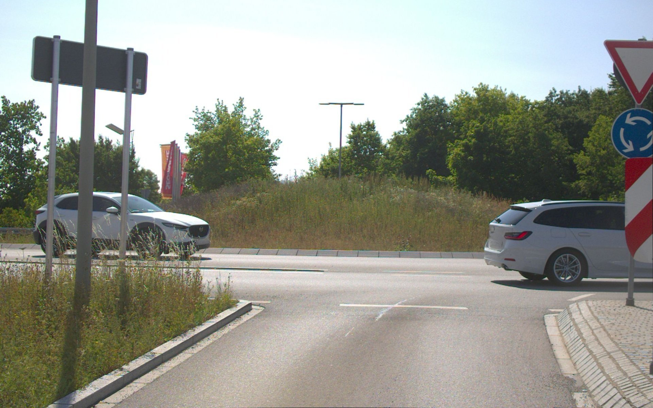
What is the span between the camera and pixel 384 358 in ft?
34.0

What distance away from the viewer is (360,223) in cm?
3667

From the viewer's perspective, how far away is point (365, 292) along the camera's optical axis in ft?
56.2

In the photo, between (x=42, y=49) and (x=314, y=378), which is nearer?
(x=314, y=378)

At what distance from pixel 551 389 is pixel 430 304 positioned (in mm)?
6352

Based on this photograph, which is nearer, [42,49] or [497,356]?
[497,356]

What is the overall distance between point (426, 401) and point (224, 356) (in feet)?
8.31

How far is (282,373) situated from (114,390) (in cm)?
166

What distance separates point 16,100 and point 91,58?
63498 millimetres

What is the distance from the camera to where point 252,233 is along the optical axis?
3743 cm

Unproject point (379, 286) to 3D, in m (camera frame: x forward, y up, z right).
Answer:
(18.47, -1.36, 0.88)

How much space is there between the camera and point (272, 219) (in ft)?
126

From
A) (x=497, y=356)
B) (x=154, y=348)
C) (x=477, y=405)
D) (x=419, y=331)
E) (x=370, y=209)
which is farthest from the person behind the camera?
(x=370, y=209)

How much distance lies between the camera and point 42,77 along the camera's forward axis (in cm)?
1310

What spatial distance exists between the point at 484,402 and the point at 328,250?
68.6ft

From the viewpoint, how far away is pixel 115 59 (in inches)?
540

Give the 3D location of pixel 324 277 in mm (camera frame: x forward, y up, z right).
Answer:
(20419, -1348, 2)

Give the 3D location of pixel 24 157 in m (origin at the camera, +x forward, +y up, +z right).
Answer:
(72.19, 2.60, -18.58)

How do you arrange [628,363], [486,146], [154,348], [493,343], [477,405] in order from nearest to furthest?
1. [477,405]
2. [628,363]
3. [154,348]
4. [493,343]
5. [486,146]

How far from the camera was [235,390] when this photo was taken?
868 centimetres

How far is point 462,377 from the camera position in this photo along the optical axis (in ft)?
30.6

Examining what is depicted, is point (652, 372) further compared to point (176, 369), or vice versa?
point (176, 369)

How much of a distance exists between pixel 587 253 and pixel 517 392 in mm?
10904
